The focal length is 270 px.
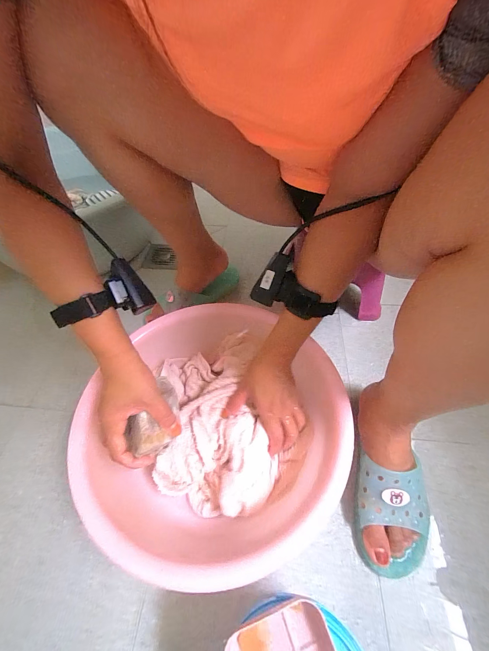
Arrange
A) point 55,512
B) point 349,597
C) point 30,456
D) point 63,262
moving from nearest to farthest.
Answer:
1. point 63,262
2. point 349,597
3. point 55,512
4. point 30,456

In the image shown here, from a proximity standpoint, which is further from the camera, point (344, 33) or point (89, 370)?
point (89, 370)

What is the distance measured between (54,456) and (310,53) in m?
0.599

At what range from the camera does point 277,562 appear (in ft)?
0.914

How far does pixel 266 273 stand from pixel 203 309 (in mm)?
171

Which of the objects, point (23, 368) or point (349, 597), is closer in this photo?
point (349, 597)

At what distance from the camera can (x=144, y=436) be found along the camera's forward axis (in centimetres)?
31.6

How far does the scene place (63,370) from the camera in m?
0.547

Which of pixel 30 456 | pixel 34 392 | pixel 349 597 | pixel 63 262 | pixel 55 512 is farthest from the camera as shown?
pixel 34 392

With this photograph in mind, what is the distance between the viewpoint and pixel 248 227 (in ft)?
2.756

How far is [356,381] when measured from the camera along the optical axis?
50.9 centimetres

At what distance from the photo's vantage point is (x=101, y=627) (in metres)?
0.331

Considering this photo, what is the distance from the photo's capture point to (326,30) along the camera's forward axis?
0.142 meters

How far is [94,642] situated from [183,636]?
106 mm

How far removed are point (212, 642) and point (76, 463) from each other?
0.873ft

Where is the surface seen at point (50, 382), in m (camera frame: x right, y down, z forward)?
(-0.381, 0.112, 0.535)

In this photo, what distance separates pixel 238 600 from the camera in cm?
34.3

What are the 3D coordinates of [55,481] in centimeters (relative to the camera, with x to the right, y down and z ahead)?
(-30.2, 24.9, 43.5)

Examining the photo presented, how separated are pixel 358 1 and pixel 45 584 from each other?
0.624 m

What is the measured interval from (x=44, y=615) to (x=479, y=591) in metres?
0.539

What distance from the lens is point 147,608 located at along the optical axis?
13.33 inches

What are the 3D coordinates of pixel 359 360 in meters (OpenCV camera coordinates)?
(0.227, 0.069, 0.539)

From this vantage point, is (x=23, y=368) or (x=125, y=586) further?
(x=23, y=368)
